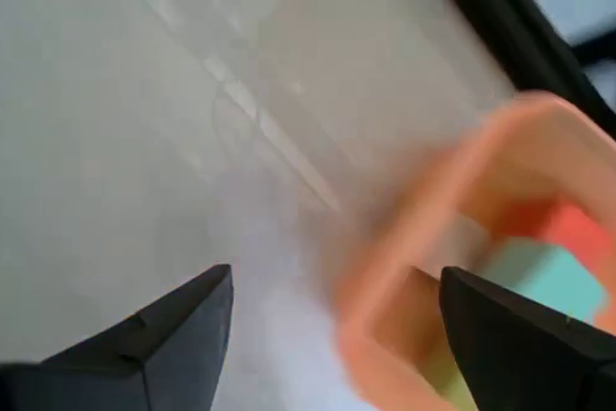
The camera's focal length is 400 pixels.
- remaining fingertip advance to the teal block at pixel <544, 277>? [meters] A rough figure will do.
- 0.06 meters
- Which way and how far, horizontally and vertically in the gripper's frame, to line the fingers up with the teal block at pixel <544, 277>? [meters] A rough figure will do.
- 0.10 meters to the right, 0.03 meters down
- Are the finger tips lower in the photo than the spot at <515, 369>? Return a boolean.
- False
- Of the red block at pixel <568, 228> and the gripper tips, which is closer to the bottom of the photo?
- The gripper tips
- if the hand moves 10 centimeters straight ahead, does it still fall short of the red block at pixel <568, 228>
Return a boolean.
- False
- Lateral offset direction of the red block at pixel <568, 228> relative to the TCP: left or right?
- Right
